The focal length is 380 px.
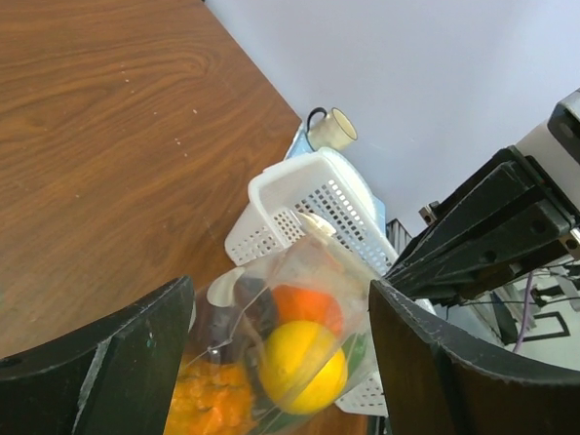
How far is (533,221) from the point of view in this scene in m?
0.214

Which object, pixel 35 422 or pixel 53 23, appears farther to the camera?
pixel 53 23

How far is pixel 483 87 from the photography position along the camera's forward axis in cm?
83.0

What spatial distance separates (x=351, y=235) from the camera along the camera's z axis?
0.637 m

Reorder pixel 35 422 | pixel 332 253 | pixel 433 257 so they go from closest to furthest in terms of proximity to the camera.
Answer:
pixel 35 422 → pixel 332 253 → pixel 433 257

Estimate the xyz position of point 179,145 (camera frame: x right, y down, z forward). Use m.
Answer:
(-0.153, -0.099, 0.533)

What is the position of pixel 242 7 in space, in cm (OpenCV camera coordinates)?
(-11.3, -49.8, 90.5)

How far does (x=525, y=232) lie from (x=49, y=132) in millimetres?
429

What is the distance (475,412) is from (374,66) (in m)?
0.917

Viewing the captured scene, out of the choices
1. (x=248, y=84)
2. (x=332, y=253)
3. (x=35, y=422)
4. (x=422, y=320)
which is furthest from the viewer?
(x=248, y=84)

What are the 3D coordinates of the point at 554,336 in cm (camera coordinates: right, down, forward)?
(165.4, 74.2, 229.6)

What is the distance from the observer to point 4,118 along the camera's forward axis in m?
0.361

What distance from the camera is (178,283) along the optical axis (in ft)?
0.443

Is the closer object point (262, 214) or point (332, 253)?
point (332, 253)

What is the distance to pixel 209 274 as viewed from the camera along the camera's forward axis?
45.0cm

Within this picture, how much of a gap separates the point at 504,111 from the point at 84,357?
966 millimetres

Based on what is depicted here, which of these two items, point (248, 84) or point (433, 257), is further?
point (248, 84)

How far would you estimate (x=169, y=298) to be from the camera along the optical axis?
0.122m

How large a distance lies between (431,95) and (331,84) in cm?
23.5

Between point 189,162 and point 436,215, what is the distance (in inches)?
13.98

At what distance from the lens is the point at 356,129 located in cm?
95.6

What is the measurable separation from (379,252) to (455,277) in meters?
0.378

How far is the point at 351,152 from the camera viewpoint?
98.9cm
